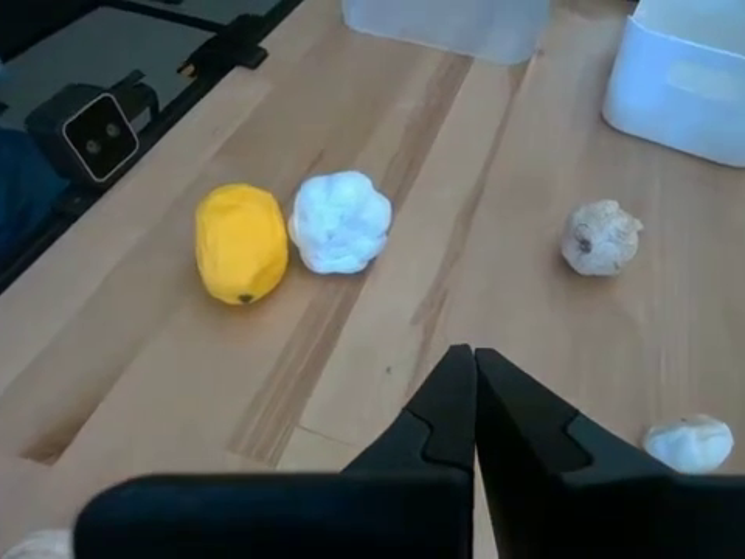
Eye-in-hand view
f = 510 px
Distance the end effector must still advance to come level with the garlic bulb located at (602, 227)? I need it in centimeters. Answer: 17.8 centimeters
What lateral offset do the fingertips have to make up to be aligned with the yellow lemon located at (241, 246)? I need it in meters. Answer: left: 0.106 meters
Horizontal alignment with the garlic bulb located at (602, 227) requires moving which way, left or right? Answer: right
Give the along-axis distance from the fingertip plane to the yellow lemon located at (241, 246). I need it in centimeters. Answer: 14.8 centimeters
